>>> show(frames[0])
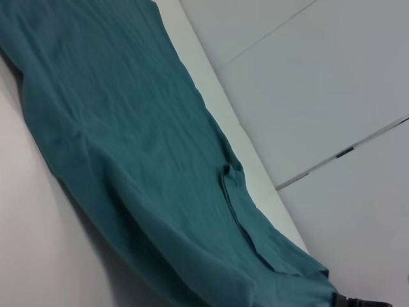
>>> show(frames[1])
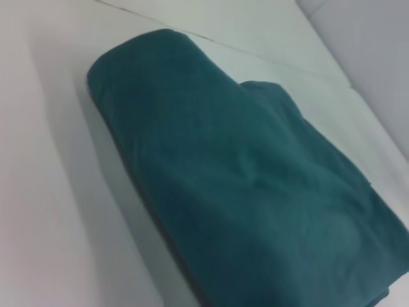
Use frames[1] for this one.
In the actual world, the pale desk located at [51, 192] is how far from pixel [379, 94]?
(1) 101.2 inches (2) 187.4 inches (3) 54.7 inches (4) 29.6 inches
4
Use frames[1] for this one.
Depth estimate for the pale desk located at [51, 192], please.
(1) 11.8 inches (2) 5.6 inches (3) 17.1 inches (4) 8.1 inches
4
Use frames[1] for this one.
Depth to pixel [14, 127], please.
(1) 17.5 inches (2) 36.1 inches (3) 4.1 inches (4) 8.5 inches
4
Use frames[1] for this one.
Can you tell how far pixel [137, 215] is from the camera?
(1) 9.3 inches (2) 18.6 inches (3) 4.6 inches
1
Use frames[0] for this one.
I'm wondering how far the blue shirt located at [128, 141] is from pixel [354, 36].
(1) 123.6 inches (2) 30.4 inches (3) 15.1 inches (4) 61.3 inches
2
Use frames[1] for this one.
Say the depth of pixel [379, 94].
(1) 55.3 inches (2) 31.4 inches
2
